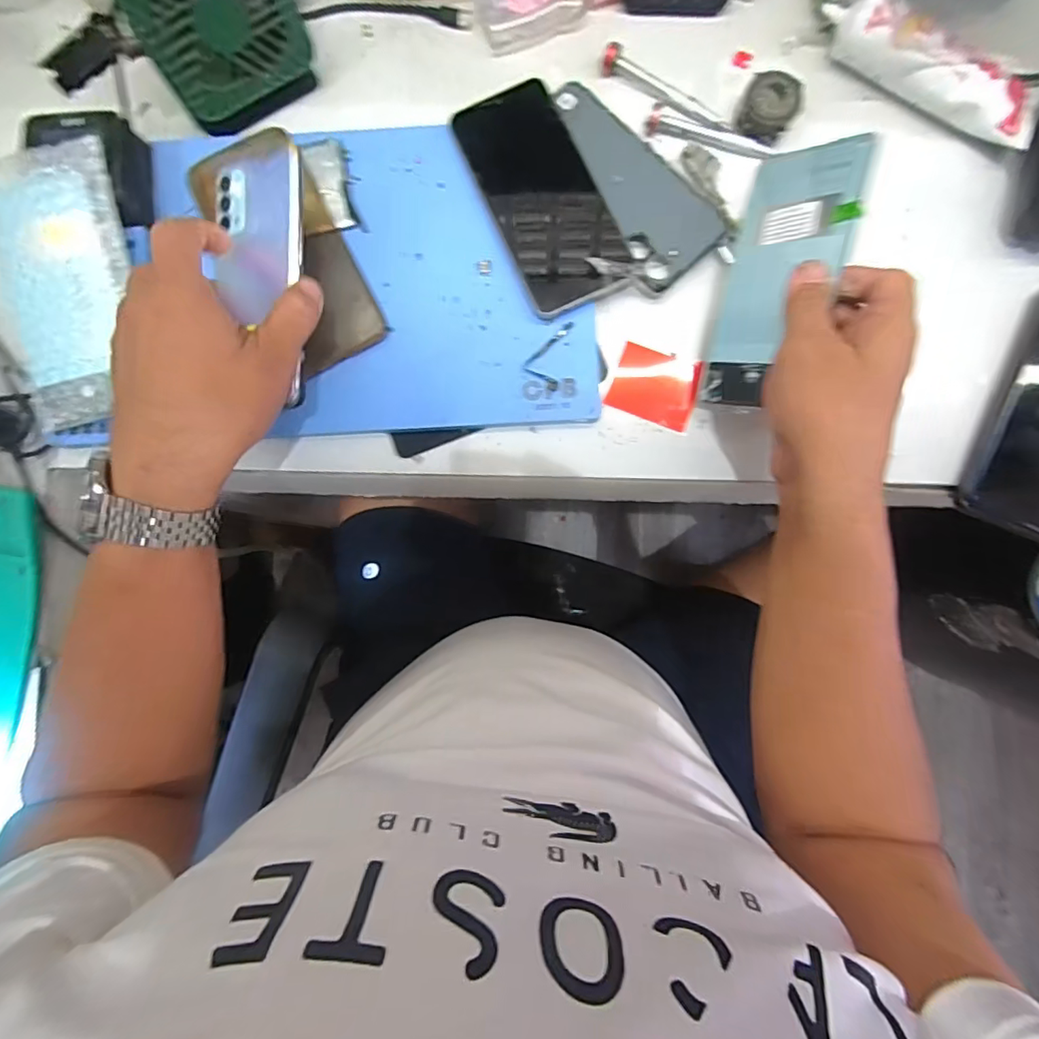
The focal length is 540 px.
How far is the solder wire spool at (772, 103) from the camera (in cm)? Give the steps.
Edges: (786, 71), (754, 140)
True span parallel to the image plane ≈ 5.3 cm
Apparent span = √((786 − 754)² + (140 − 71)²) = 76 px
Depth = focal length × true span ÷ apparent span = 540 × 5.3 ÷ 76 = 37.7 cm
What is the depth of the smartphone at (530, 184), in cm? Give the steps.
Edges: (495, 94), (593, 299)
True span parallel to the image plane ≈ 15.8 cm
Apparent span = √((593 − 495)² + (299 − 94)²) = 227 px
Depth = focal length × true span ÷ apparent span = 540 × 15.8 ÷ 227 = 37.6 cm
